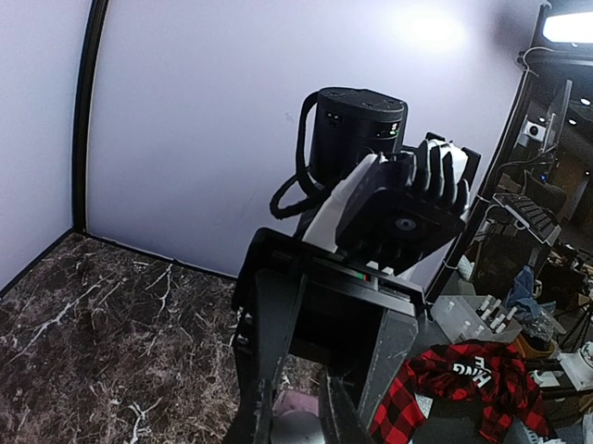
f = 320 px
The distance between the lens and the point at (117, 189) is 738 millimeters.
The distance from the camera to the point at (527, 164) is 587 millimeters.
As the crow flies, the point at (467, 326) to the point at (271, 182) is 610 millimeters.
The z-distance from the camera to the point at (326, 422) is 68 millimeters.
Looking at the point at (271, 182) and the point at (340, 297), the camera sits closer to the point at (340, 297).
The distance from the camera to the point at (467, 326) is 700 millimeters.
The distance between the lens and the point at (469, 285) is 1267 millimeters.
